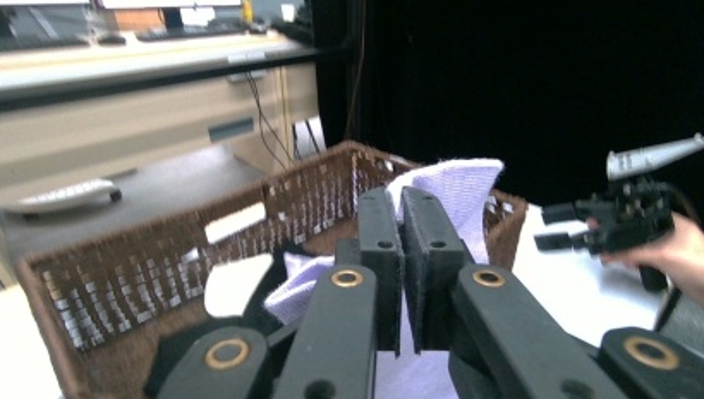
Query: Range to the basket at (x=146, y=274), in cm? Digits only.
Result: 38.1
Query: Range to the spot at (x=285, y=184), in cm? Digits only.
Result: 47.4
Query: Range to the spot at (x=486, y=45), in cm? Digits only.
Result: 131.1
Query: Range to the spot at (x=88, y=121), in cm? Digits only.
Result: 128.9
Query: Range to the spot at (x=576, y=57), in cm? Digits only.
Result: 110.8
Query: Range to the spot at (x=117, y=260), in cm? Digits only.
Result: 35.9
